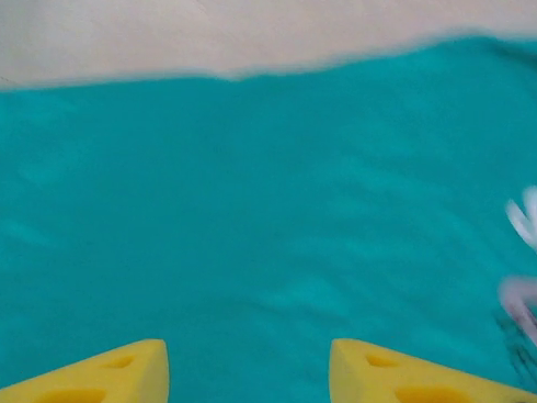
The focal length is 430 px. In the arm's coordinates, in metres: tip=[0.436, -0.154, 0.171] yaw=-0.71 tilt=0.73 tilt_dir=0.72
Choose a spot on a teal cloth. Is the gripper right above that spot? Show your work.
Teal cloth: at (259, 219)
Going straight down, the gripper lands at: (213, 335)
Gap right in the image ≈ 0.025 m
Gap up in the image ≈ 0.064 m
Image right, in the arm's axes = (cos(yaw), sin(yaw)) = (cos(-0.71), sin(-0.71)) = (0.758, -0.652)
Image up, in the arm's axes = (-sin(yaw), cos(yaw)) = (0.652, 0.758)
Move = gap right × image right + gap up × image up = 0.025 × (0.758, -0.652) + 0.064 × (0.652, 0.758) = (0.061, 0.032) m
Target = tip + move = (0.436, -0.154) + (0.061, 0.032) = (0.497, -0.122) m
Distance to move = √(0.061² + 0.032²) = 0.069 m
Lined up (within 0.02 m)? 0.069 ≥ 0.02, so no
